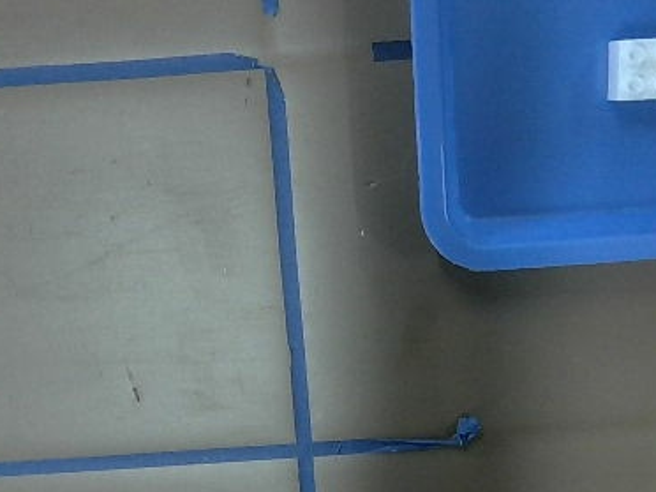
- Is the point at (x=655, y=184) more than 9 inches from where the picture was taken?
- Yep
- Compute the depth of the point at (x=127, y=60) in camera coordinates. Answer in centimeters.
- 47.0 centimeters
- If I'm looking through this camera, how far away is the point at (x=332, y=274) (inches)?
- 19.4 inches
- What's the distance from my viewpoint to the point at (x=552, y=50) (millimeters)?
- 463 millimeters
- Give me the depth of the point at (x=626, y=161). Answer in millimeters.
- 475 millimeters
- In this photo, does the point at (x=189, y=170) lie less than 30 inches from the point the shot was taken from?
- Yep
